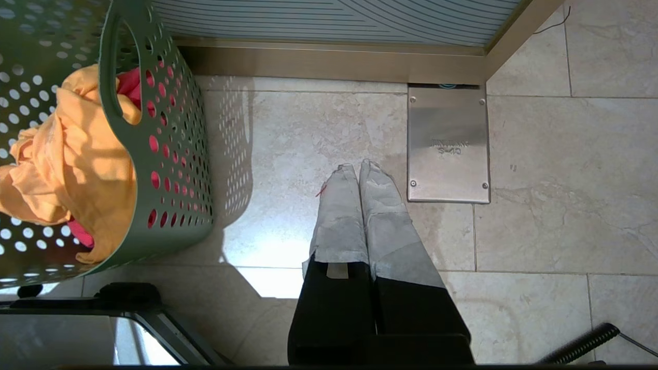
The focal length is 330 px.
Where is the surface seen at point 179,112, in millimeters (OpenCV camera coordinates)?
(-207, -100, 461)

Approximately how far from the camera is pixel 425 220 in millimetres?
612

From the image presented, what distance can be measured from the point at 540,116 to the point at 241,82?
0.577 m

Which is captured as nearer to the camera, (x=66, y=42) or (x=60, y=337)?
(x=60, y=337)

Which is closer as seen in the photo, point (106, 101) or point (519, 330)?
point (106, 101)

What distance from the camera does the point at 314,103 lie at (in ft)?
2.112

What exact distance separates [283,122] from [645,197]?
689mm

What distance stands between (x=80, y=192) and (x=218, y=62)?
0.306 meters

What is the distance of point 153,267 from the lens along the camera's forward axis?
1.991 ft

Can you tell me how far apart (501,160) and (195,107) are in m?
0.557

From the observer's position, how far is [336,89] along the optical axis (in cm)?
64.6

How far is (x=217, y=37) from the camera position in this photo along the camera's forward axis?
54.0 centimetres

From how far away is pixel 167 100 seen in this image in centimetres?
41.9

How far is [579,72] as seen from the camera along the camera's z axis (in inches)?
25.14

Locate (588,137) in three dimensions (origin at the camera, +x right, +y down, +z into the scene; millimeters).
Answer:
(492, -90, 624)

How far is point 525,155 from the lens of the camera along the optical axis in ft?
2.042
